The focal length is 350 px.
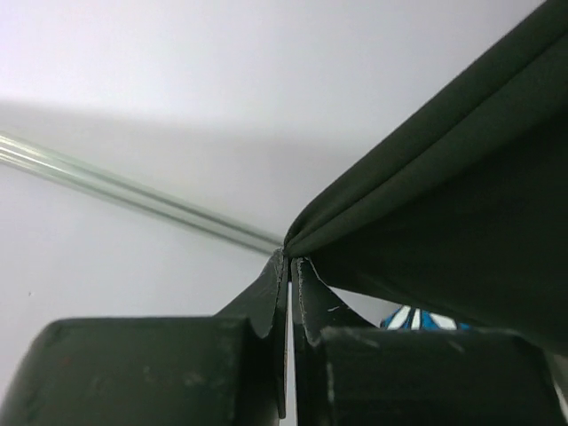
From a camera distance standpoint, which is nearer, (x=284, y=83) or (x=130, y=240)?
(x=284, y=83)

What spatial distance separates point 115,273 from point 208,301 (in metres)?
0.13

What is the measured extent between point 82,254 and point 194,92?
262 millimetres

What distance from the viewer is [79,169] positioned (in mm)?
509

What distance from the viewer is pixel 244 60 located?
39.9 centimetres

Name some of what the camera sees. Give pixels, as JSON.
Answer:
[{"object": "folded cloth", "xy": [444, 213]}]

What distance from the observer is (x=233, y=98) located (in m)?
0.43

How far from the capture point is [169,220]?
554 millimetres

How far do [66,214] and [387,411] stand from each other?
22.06 inches

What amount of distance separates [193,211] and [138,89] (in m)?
0.20

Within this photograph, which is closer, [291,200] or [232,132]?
[232,132]

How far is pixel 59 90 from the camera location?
1.419 ft

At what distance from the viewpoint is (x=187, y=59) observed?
1.315 feet

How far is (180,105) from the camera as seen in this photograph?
0.44 metres

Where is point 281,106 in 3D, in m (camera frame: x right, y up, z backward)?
(-0.009, 0.135, -0.438)

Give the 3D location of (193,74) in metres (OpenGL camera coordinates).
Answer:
(-0.114, 0.166, -0.414)

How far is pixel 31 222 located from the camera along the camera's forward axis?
1.501 ft
